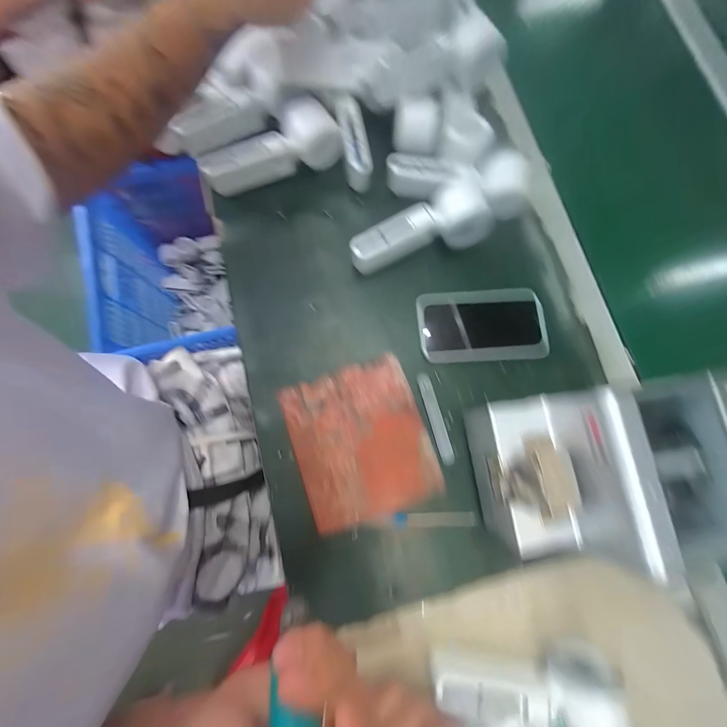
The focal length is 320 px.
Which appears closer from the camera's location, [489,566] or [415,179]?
[489,566]

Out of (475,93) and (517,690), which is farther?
(475,93)

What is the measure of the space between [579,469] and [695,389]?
0.326ft

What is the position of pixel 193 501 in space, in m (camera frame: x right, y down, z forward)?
(-0.219, 0.178, 0.418)

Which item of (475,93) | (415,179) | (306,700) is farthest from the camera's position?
(475,93)

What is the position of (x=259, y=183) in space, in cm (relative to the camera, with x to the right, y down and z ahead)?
(-13.0, -22.5, 40.4)

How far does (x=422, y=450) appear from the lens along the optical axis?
0.321m

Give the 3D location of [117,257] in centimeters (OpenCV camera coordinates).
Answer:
(-63.1, -27.1, 83.1)

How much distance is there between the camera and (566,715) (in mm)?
273

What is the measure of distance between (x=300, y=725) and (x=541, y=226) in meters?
0.487

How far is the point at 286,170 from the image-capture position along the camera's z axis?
400 millimetres

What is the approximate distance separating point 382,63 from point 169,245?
0.924m

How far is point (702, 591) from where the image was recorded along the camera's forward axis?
380 mm

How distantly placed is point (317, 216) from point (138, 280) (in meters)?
0.742

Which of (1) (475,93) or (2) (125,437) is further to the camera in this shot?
(1) (475,93)

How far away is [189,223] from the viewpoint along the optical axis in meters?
0.972

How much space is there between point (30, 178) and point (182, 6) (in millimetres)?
207

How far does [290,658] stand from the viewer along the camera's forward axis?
6.85 inches

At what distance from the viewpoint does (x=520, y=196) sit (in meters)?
0.385

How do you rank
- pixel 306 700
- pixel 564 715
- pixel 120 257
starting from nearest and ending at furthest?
pixel 306 700 < pixel 564 715 < pixel 120 257

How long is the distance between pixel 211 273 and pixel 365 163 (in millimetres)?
862

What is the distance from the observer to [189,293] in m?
1.064

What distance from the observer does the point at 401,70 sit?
0.365 m
